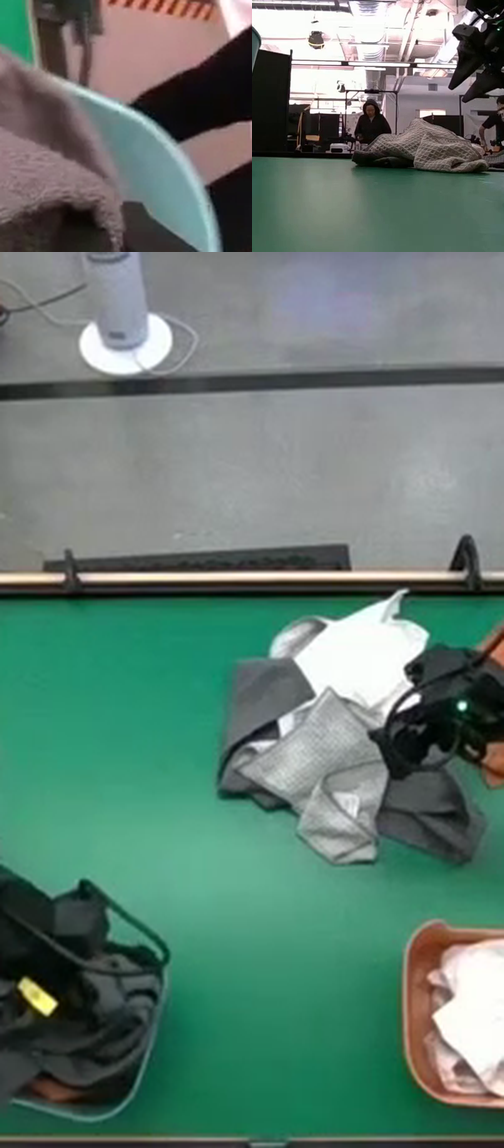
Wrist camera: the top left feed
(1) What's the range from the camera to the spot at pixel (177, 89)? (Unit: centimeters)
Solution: The spot at pixel (177, 89) sits about 91.0 cm away.
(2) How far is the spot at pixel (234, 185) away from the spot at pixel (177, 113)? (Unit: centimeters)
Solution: About 15.5 cm.
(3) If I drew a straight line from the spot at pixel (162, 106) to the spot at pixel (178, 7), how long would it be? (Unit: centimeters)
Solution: They're about 96.3 cm apart.
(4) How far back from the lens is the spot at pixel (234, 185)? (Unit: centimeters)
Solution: It's roughly 83.9 cm from the lens.
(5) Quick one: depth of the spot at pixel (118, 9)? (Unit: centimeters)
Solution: Approximately 164.8 cm.
